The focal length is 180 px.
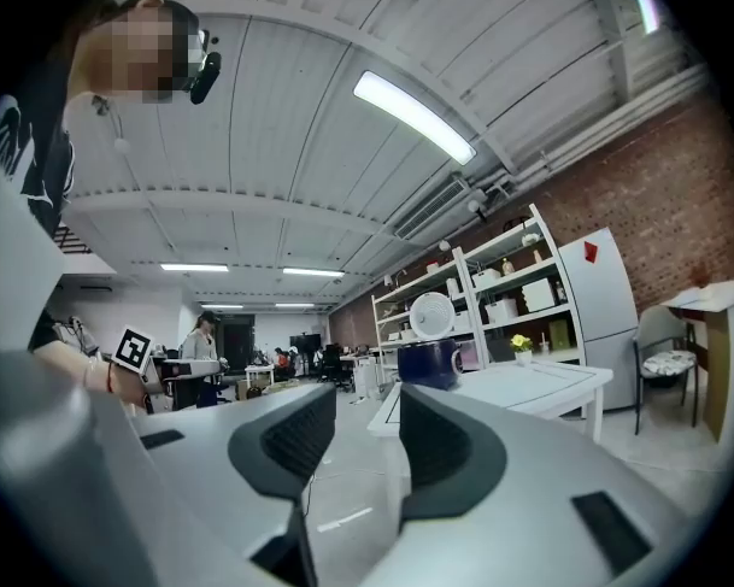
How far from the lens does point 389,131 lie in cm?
139.9

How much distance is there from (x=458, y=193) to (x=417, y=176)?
0.538 metres

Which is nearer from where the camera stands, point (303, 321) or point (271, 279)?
point (271, 279)

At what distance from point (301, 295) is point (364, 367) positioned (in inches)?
123.37

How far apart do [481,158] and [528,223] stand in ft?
3.393

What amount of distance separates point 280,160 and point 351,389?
4.227 m

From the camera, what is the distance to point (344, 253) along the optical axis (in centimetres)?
362.3

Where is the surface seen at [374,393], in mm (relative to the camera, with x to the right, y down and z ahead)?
(135, 1854, 3111)

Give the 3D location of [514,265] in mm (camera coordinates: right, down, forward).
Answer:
(1867, -358, 1935)

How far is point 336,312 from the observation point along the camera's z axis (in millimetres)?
6412

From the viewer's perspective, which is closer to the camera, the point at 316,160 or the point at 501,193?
the point at 316,160

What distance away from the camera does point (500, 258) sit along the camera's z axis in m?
2.080

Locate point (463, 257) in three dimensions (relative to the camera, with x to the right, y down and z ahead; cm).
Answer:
(113.7, -42.9, 198.3)

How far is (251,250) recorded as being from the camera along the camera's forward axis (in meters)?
2.890

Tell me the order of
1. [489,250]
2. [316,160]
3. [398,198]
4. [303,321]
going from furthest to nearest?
[303,321] > [398,198] > [489,250] > [316,160]

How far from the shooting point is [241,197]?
1.767 meters

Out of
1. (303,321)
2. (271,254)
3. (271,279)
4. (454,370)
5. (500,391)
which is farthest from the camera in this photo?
(303,321)

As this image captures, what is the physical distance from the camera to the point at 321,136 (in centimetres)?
136.5

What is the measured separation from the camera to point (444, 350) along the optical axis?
2.292 feet

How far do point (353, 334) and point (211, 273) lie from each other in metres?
4.150

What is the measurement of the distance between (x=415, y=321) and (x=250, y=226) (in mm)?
2642

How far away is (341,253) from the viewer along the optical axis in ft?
11.846

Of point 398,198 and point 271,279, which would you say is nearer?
point 398,198
